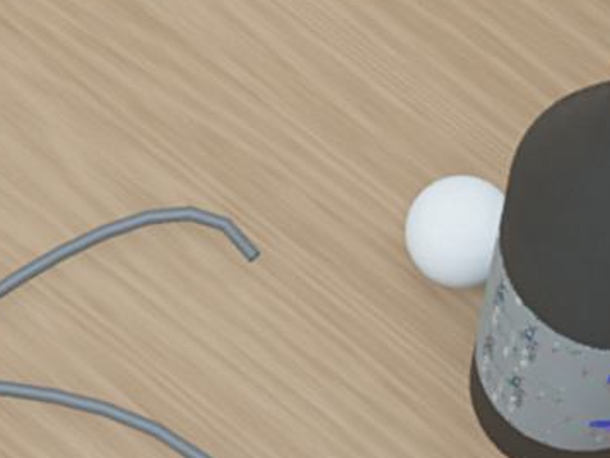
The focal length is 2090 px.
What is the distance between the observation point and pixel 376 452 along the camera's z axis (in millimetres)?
787

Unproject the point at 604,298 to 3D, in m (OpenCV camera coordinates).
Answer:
(0.087, 0.020, 0.607)

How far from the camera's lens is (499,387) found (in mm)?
730

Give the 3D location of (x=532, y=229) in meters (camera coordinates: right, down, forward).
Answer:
(0.067, 0.000, 0.612)

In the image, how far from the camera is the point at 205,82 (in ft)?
2.774

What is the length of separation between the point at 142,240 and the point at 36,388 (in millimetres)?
73

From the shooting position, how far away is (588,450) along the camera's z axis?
0.745 metres

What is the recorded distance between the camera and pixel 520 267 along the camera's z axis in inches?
24.85

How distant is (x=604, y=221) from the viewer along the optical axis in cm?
58.8

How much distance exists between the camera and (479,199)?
2.560 feet

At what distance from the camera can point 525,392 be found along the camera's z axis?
0.710 m
